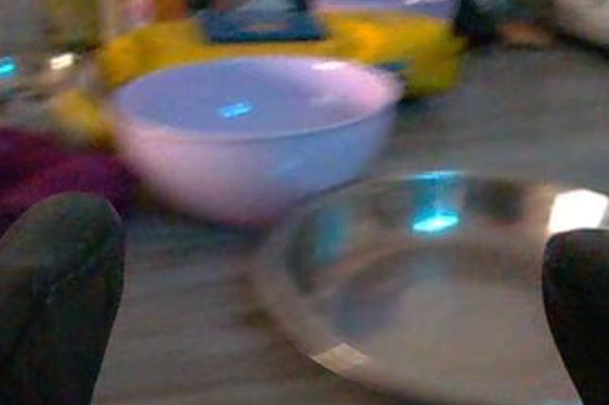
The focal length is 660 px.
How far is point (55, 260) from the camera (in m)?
0.076
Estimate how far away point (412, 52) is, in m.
0.466
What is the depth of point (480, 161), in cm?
40.4
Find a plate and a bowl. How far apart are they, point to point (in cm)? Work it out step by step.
Plate: pixel (402, 281), depth ≈ 27.8 cm
Bowl: pixel (232, 141), depth ≈ 27.5 cm
Offset in the image plane ≈ 9.3 cm
Depth offset = 27.8 - 27.5 = 0.3 cm
Straight-line distance = sqrt(offset in the image plane^2 + depth offset^2) = sqrt(9.3^2 + 0.3^2) = 9.3 cm
